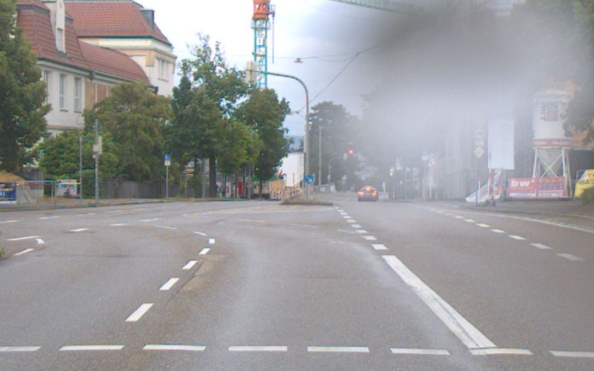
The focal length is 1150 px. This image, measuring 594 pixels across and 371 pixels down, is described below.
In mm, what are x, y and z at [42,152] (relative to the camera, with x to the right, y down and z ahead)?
(-14186, -1756, 64637)

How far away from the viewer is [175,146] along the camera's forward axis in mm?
77787

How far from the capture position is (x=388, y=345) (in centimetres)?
990

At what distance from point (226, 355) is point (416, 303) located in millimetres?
4244

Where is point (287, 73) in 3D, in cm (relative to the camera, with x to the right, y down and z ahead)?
(-45, -504, 5423)

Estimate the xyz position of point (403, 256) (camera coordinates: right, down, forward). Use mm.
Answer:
(1891, 1193, 20396)

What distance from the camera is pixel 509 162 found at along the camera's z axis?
71.6 meters

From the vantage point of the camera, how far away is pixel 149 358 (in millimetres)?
9123

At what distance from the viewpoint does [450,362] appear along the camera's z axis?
9.24 m

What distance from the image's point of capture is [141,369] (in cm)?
866

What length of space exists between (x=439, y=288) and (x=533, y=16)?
3999cm

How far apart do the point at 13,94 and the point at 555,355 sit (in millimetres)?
53953

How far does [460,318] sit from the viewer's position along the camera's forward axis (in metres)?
11.8

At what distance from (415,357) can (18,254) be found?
1295 cm

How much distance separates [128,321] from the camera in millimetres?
11494

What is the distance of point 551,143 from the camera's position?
231 ft

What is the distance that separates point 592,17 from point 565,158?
104 feet
